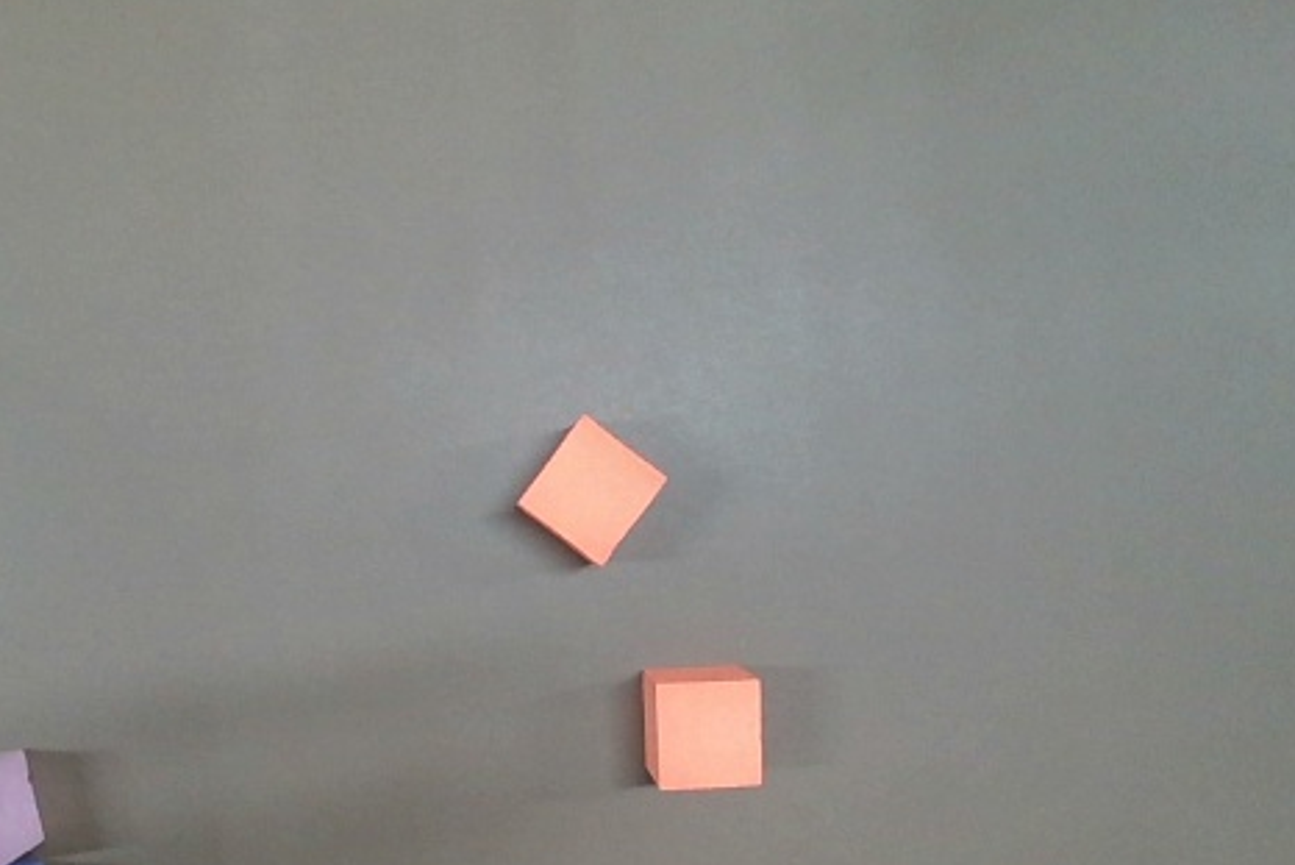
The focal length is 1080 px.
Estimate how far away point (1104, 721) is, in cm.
67.2
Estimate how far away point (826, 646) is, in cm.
66.6
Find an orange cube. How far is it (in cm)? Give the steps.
Position in the image: (596, 488)
Edges: (559, 535), (626, 446)
Apparent size = sqrt((626 - 559)^2 + (535 - 446)^2) = 111 px
Physical size: about 6.2 cm
Depth = focal length * physical size / apparent size = 1080 * 6.2 / 111 = 60.3 cm
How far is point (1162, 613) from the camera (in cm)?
66.7
